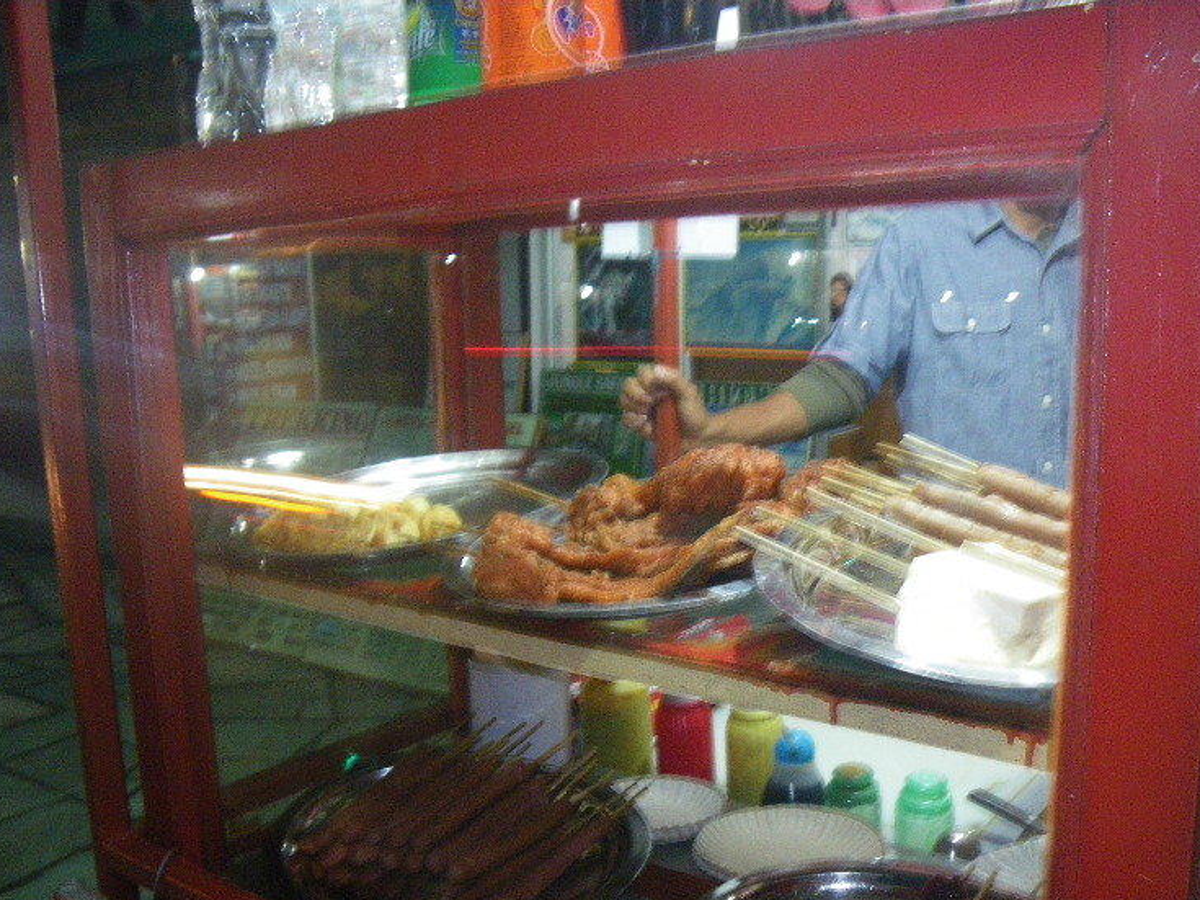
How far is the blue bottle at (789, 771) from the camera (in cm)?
114.6
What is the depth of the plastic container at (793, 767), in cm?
114.6
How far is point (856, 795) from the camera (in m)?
1.076
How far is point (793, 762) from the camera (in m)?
1.115
